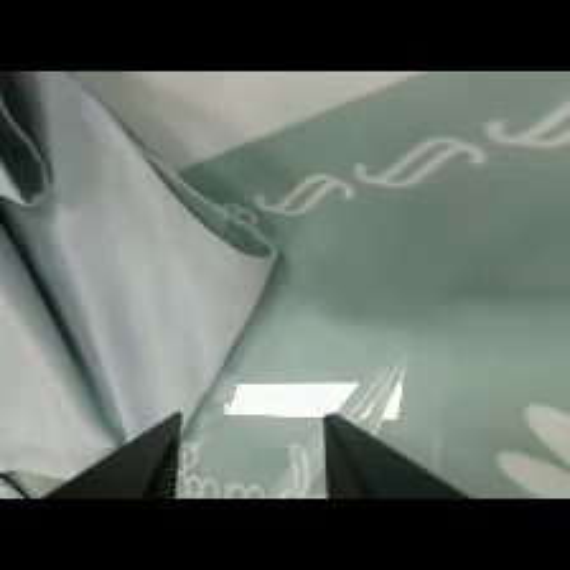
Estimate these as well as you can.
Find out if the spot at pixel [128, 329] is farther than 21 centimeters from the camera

Yes.

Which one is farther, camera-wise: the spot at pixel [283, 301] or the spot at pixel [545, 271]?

spot at pixel [283, 301]

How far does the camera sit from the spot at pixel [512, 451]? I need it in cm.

17.9

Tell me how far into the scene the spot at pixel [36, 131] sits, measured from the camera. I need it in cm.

23.7

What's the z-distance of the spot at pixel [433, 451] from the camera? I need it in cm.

19.9

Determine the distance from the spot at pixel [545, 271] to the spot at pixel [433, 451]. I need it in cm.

7.8

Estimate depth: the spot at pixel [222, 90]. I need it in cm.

17.5

